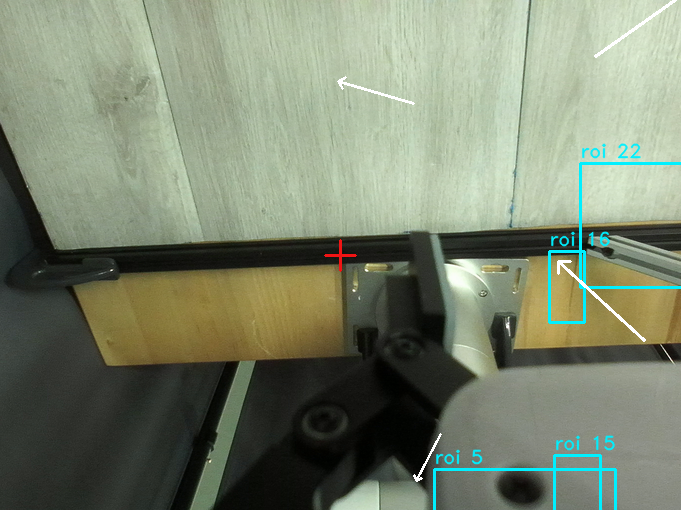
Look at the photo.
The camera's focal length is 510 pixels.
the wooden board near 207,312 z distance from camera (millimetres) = 575
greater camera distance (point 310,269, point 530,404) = point 310,269
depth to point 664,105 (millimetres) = 426
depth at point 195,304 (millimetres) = 570
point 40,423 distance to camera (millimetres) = 515
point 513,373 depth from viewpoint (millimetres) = 80
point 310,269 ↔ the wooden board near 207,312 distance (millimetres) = 129
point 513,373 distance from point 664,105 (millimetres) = 454
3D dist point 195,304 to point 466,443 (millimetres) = 529
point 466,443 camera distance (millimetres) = 71
